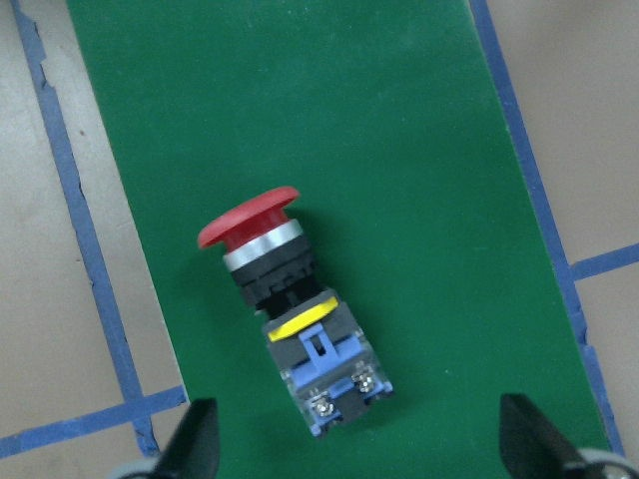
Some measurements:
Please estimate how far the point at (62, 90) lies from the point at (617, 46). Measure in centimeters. around 30.1 cm
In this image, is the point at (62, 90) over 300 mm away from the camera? no
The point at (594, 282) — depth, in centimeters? around 24.9 cm
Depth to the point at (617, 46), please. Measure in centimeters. around 25.3 cm
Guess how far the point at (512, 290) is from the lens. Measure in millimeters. around 176 mm
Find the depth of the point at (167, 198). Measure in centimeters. around 17.2 cm
